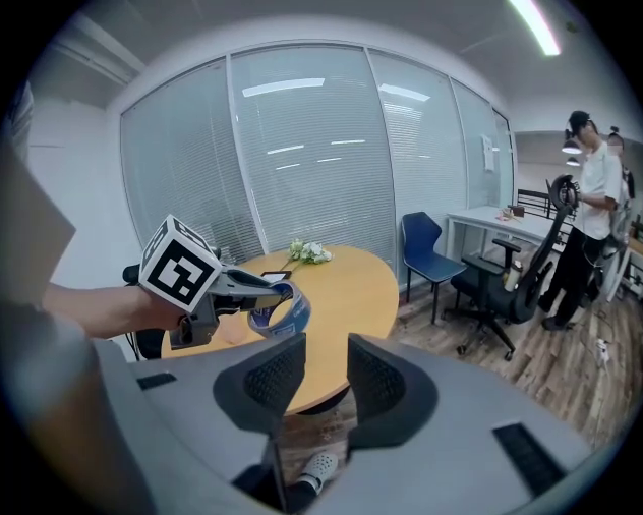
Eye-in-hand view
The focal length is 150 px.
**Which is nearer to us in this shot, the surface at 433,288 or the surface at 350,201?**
I'd say the surface at 350,201.

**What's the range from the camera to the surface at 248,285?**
It's 208 millimetres away.

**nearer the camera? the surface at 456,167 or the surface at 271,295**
The surface at 271,295 is in front.

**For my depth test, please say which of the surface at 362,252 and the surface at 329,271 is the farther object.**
The surface at 362,252 is further.

